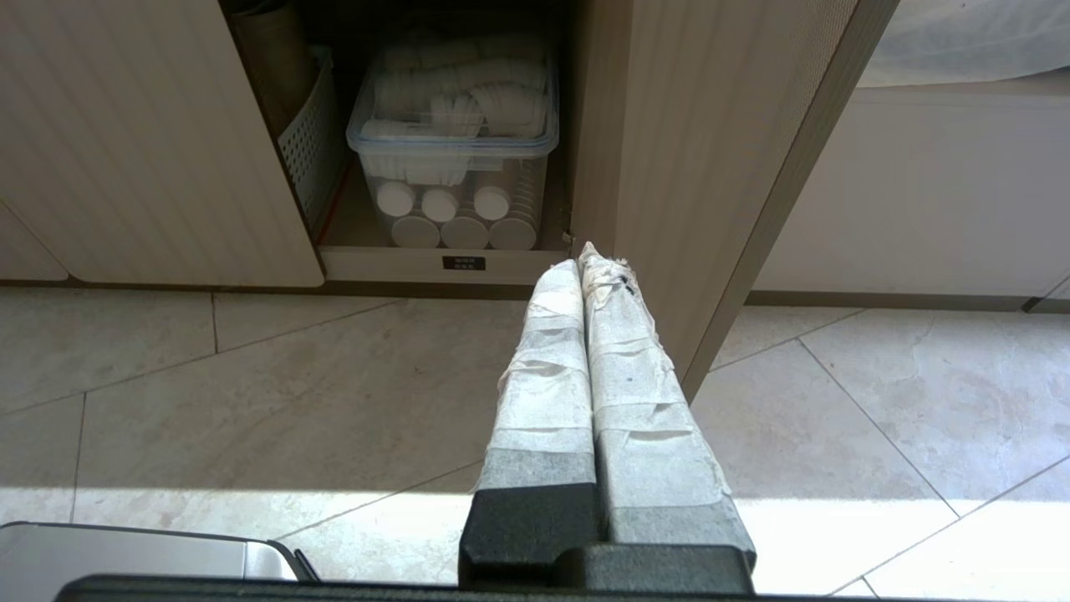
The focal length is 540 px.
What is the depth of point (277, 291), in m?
0.972
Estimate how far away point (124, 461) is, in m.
0.759
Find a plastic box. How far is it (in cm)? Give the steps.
Pixel: (451, 132)
Edge pixels: (348, 140), (557, 143)
Apparent size = sqrt((557 - 348)^2 + (143 - 140)^2) = 209 px
Real size: about 30.0 cm
Depth = focal length * real size / apparent size = 540 * 30.0 / 209 = 77.5 cm
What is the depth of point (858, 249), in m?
0.885
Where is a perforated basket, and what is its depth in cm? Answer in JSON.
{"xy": [313, 139], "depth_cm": 90.2}
